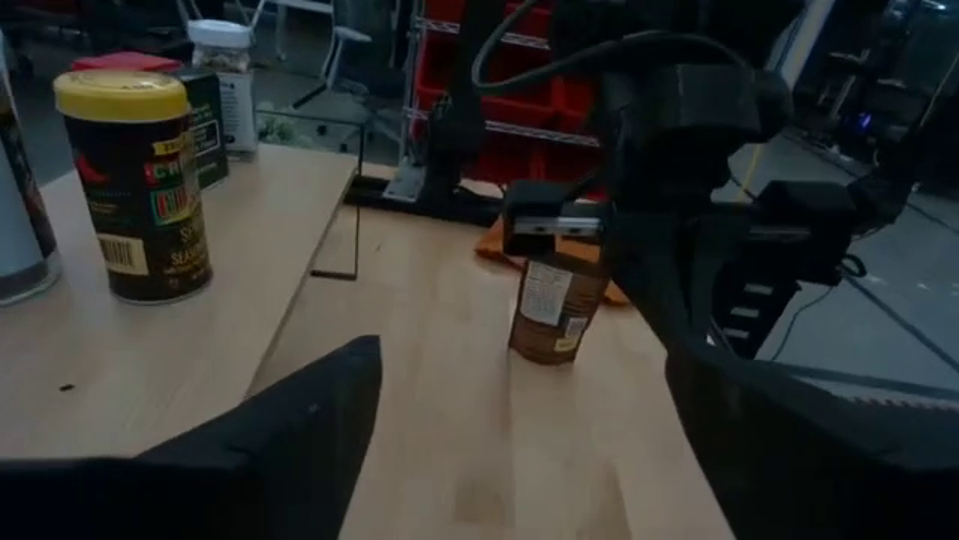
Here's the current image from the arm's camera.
**Question:** From the camera's view, which of right or left makes the statement 'the seasoning jar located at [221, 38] lies to the ___ of the brown pouch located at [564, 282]' untrue?
**Answer:** Right.

**Question:** If the gripper were directly over the brown pouch but should be over the seasoning jar, which way should it shift to correct the error, right or left?
**Answer:** Left.

**Question:** Were the photo printed and hung upside down on a wall, which of the brown pouch or the seasoning jar would be seen nearer the ceiling?
**Answer:** The brown pouch.

